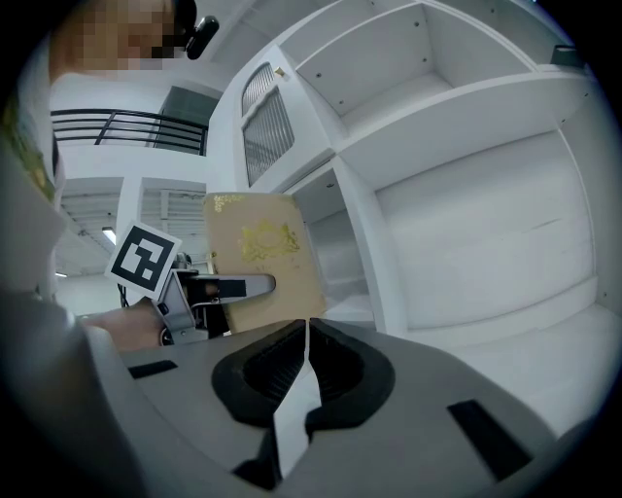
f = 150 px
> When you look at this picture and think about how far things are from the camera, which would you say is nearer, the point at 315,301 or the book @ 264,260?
book @ 264,260
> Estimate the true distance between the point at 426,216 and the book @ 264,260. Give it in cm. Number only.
39.7
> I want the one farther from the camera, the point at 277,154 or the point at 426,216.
point at 426,216
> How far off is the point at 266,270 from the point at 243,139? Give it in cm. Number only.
42.4
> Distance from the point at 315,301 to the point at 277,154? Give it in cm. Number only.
30.2
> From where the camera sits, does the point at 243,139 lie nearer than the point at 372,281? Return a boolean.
false
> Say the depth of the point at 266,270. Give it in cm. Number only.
20.5
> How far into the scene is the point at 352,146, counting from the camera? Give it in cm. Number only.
19.4
